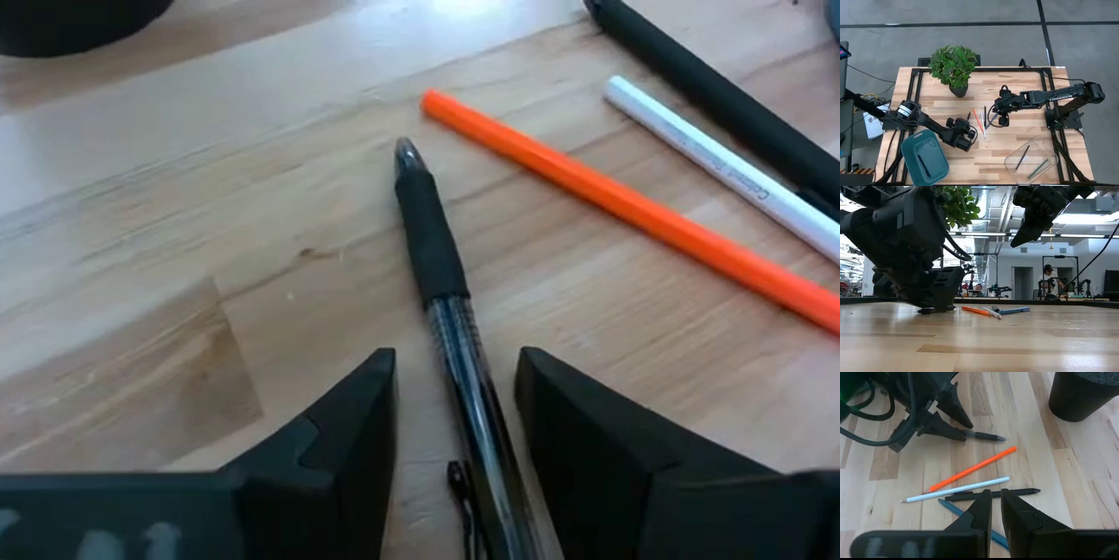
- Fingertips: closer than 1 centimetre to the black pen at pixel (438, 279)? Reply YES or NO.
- NO
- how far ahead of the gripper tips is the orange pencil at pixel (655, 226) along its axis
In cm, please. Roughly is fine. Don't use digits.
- two centimetres
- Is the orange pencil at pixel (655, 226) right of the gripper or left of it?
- right
